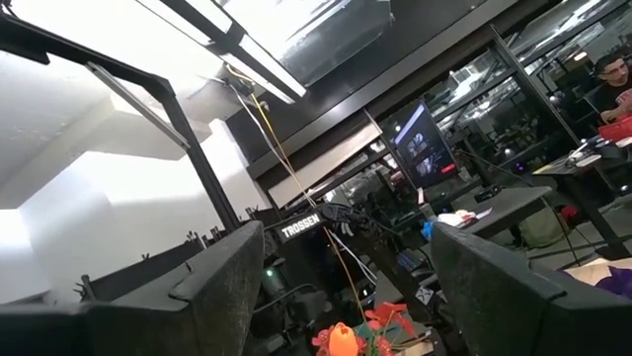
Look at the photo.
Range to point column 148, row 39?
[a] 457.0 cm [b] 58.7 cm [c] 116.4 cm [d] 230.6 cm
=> d
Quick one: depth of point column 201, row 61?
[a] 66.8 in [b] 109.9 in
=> b
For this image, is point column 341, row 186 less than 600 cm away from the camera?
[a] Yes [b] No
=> a
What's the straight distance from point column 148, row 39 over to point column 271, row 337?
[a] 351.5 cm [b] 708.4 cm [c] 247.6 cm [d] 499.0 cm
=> c
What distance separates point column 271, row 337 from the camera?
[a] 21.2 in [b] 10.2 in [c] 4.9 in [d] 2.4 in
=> a
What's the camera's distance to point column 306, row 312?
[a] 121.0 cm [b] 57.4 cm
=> b
